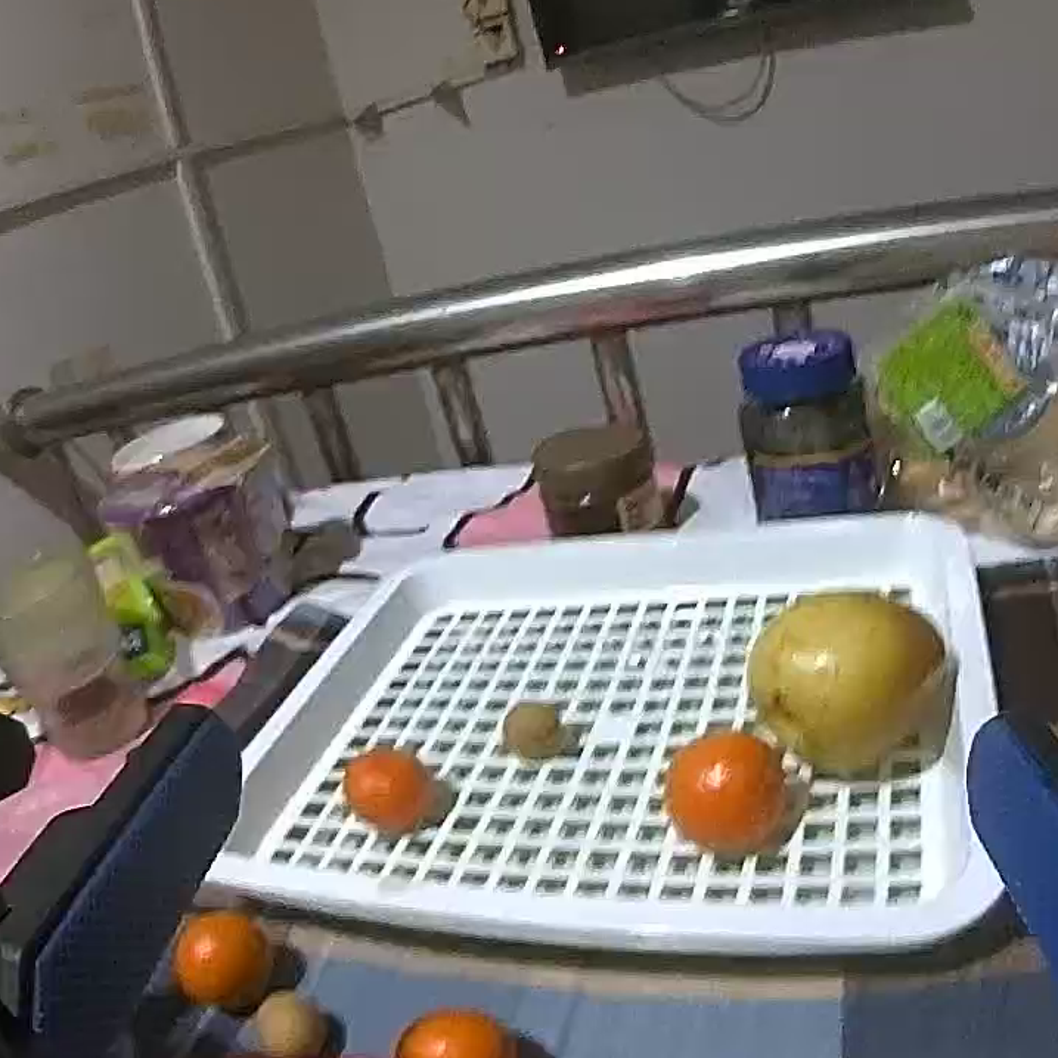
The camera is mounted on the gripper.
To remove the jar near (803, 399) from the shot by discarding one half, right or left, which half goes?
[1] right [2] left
1
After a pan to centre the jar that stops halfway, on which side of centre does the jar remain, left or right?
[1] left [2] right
2
